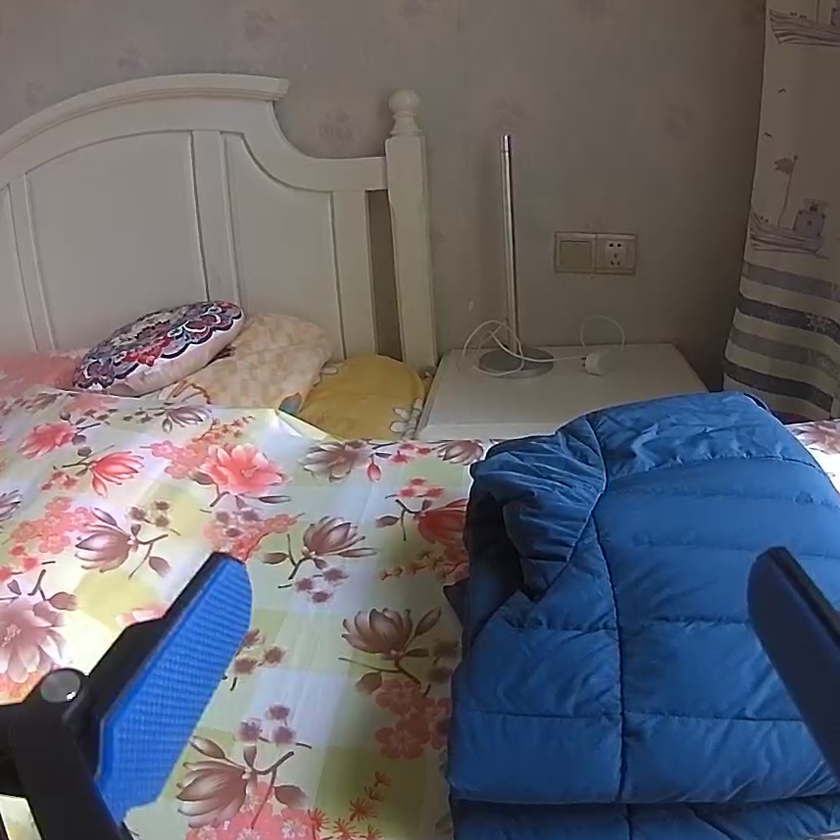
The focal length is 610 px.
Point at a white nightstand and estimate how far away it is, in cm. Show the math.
Location: (471, 404)
Opposite edges: (429, 397), (704, 386)
Size in the image = √((704 − 429)² + (397 − 386)²) = 275 px
True size ≈ 51.1 cm
Depth = focal length × true size / size in the image = 610 × 51.1 / 275 = 113.3 cm
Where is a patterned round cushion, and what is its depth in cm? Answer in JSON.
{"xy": [156, 351], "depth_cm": 94.4}
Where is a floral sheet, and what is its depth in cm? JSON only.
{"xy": [297, 833], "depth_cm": 23.2}
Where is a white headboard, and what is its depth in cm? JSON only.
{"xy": [139, 196], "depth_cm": 115.4}
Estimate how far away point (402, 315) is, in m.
1.247
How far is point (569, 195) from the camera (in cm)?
119.3
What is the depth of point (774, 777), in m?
0.194
